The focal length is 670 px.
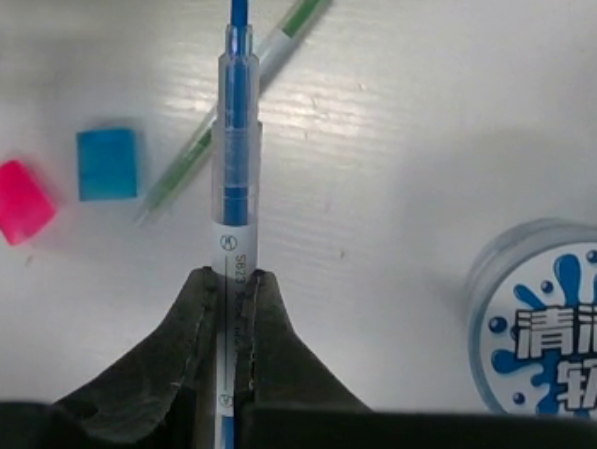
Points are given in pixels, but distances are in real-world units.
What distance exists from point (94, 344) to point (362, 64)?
16.9cm

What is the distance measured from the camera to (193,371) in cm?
8.9

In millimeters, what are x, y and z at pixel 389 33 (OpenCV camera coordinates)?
(35, -74, 260)

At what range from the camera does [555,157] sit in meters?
0.250

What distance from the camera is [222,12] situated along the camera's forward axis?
0.275m

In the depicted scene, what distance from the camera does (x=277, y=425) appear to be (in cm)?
3.4

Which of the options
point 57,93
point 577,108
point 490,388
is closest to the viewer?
point 490,388

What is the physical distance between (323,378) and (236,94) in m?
0.062

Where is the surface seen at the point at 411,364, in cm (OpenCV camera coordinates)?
(4.4, 5.5, 26.8)

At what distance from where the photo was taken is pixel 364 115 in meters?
0.265

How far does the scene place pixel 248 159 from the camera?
0.433 feet

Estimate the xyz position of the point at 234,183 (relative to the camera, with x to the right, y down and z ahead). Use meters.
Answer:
(-0.013, -0.008, 0.132)

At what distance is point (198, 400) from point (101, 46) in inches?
9.59

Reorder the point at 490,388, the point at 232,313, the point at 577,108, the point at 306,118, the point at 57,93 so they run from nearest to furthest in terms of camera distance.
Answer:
the point at 232,313
the point at 490,388
the point at 577,108
the point at 306,118
the point at 57,93

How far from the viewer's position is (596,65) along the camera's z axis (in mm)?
245

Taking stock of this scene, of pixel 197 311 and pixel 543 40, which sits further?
pixel 543 40

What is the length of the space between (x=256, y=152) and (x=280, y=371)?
0.056 metres

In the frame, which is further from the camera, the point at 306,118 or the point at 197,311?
the point at 306,118

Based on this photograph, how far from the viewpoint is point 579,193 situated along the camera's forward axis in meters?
0.249

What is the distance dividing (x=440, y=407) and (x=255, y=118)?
17.5 centimetres

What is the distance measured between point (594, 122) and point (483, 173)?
4.3 cm

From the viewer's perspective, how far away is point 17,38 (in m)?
0.297
